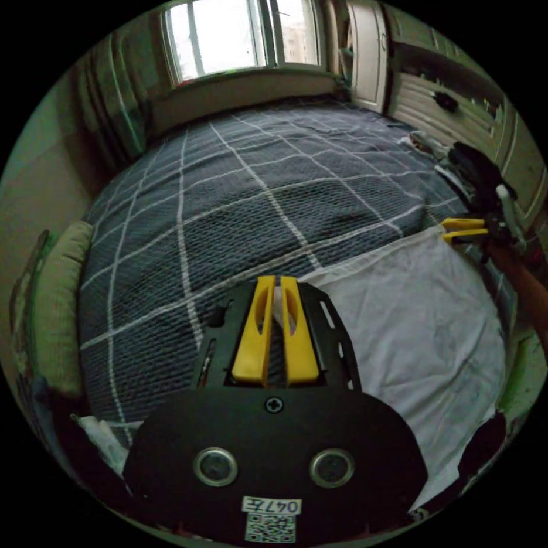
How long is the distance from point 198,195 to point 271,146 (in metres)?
0.32

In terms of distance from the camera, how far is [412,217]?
27.5cm

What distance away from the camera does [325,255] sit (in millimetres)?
234

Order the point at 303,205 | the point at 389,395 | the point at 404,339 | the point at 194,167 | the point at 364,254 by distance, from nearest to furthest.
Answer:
the point at 389,395 < the point at 404,339 < the point at 364,254 < the point at 303,205 < the point at 194,167

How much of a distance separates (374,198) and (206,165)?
0.48m

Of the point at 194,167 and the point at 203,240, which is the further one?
the point at 194,167

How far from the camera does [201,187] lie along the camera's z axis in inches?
13.92

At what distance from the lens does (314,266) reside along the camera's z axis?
0.23 meters

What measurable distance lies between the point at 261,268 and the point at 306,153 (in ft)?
1.38

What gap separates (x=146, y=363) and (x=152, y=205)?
1.282ft

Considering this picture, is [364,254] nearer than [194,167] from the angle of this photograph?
Yes

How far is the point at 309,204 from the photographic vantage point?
0.29 metres

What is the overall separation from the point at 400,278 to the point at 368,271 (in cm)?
5.9

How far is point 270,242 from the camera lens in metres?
0.25

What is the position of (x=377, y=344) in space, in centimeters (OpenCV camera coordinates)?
(12.6, 8.5, 16.7)

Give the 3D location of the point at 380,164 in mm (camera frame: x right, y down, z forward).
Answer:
(348, -366, 408)

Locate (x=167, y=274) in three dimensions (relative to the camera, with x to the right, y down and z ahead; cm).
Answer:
(-17.4, -0.1, 24.0)

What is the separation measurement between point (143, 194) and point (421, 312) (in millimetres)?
748

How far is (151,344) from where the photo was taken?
0.608ft

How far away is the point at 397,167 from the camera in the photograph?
404 mm

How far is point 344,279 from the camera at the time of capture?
0.700 ft

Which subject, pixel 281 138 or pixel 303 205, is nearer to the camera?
pixel 303 205

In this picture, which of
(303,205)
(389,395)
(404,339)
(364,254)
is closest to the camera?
(389,395)
